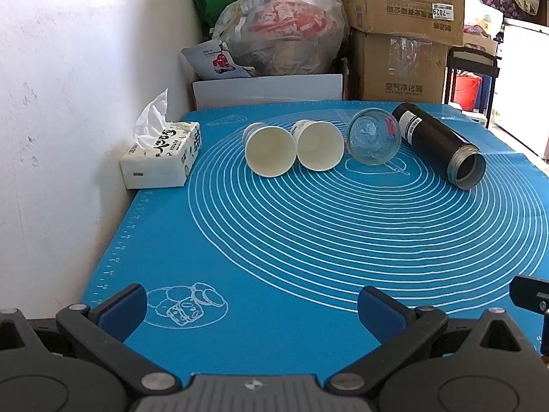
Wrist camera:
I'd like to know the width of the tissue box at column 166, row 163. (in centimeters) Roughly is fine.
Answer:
7 cm, roughly.
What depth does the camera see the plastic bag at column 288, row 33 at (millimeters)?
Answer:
Maybe 704 mm.
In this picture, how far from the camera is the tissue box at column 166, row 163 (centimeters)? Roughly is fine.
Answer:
It's 41 cm away.
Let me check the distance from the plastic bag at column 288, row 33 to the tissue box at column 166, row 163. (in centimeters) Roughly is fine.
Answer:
Straight line: 52 cm.
